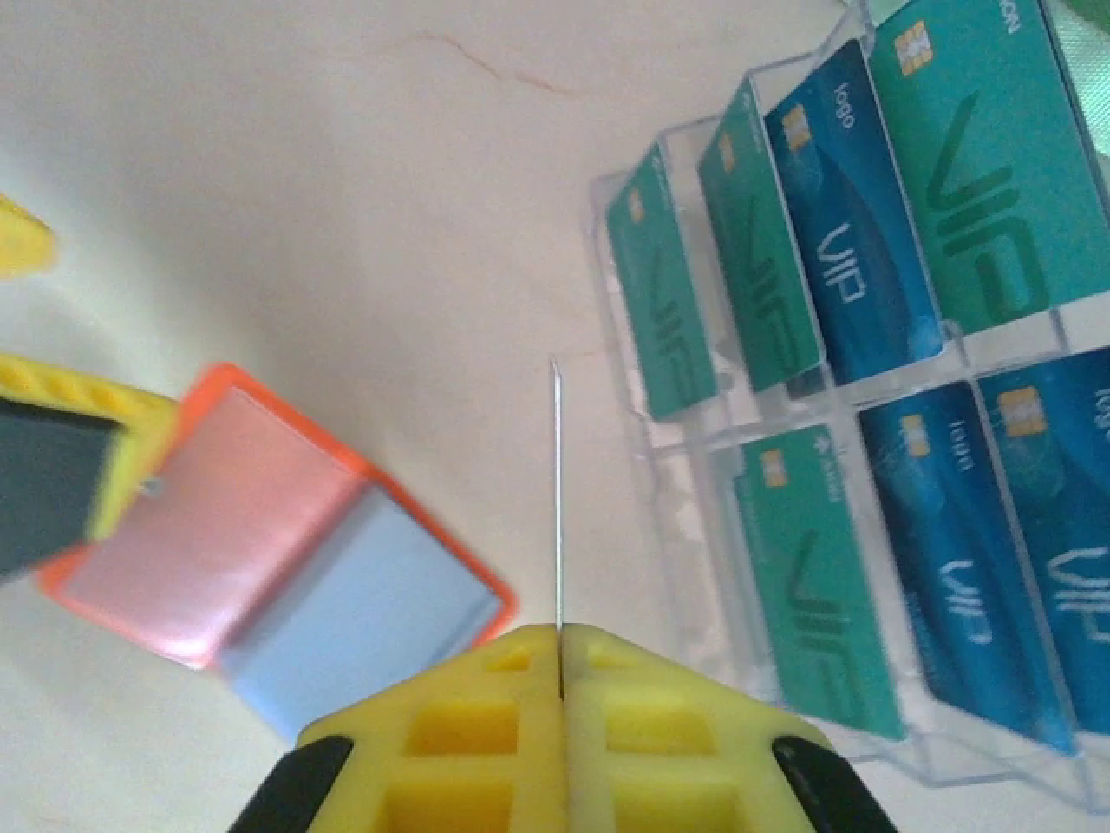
Input: Looking at this picture, how long is the green credit card at (826,642), in cm?
Output: 8.4 cm
Input: Depth-wise, the teal-blue credit card at (1050,408) or the green credit card at (826,642): which comes first?
Output: The teal-blue credit card
